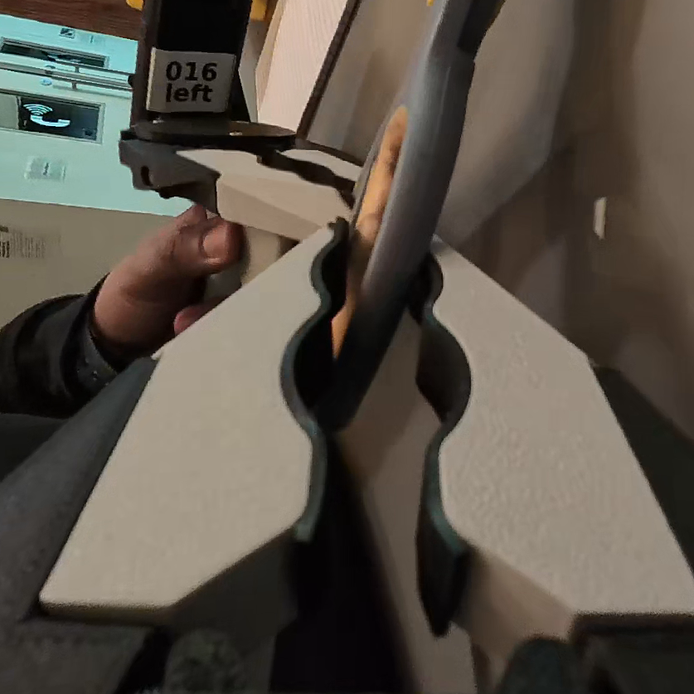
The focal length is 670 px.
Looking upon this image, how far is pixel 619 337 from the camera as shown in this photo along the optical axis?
0.466 ft

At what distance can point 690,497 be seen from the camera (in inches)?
2.94

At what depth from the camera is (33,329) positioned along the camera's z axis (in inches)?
13.82

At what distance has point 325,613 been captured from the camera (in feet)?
0.847

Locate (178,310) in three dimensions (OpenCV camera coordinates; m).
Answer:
(-0.072, -0.017, 0.296)

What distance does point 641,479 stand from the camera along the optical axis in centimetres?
7.7

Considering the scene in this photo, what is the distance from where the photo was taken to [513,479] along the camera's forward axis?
7.8 centimetres

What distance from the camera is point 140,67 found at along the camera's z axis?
29.0 centimetres

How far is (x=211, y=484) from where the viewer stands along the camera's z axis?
7.8 cm

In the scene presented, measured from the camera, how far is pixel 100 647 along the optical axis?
0.064m
